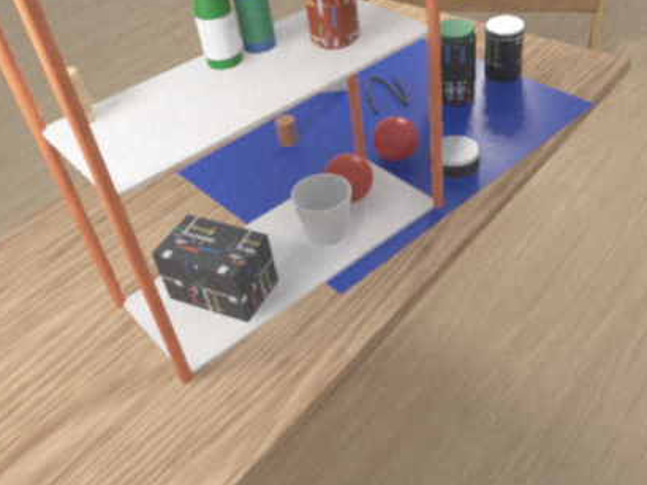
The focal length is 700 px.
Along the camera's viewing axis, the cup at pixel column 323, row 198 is 109 cm out.
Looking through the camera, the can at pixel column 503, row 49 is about 130 cm away.
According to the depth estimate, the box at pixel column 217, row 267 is 93 cm from the camera.
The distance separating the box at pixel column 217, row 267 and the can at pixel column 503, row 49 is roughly 72 cm.
